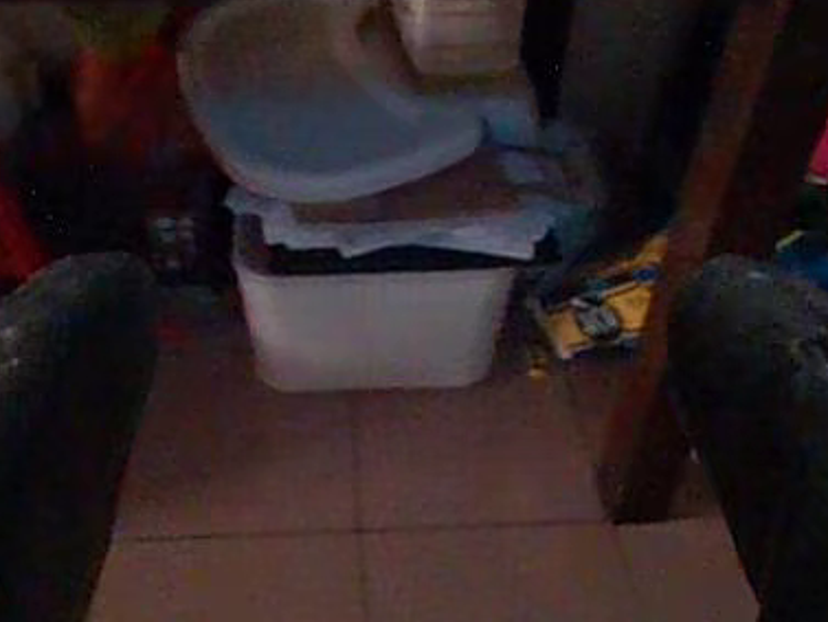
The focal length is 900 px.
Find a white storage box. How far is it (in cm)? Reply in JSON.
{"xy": [403, 328], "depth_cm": 98.0}
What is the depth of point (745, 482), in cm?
8.2
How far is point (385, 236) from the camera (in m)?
0.904
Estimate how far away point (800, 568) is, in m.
0.073
